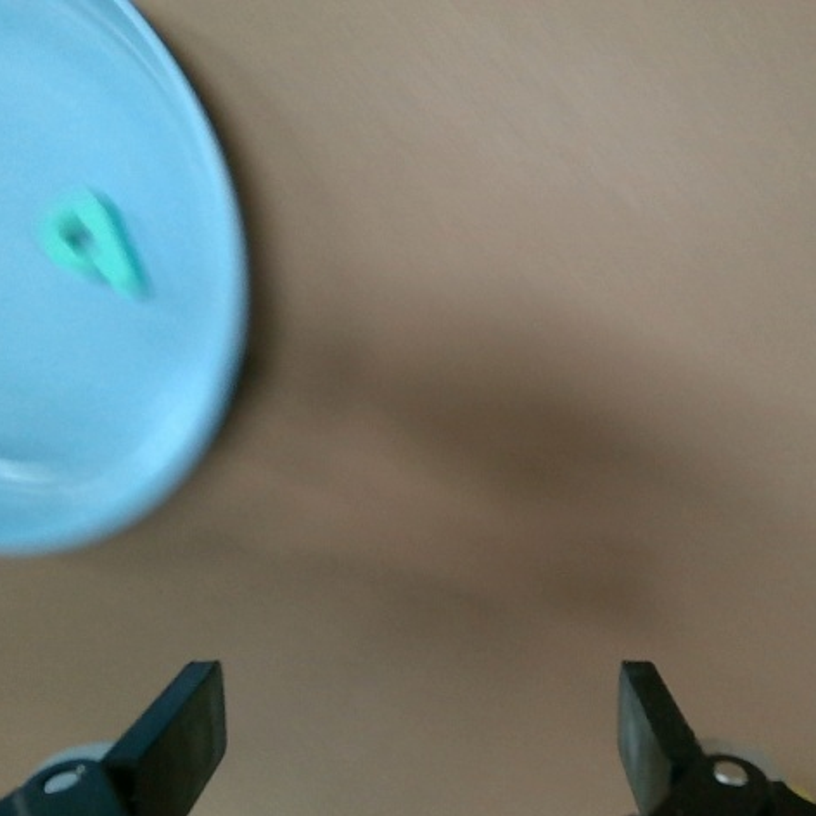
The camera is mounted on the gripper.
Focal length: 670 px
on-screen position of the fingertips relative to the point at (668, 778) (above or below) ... above
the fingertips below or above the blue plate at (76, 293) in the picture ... below
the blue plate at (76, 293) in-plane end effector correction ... left 12.0 centimetres, up 10.0 centimetres
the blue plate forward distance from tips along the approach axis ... 6.7 centimetres
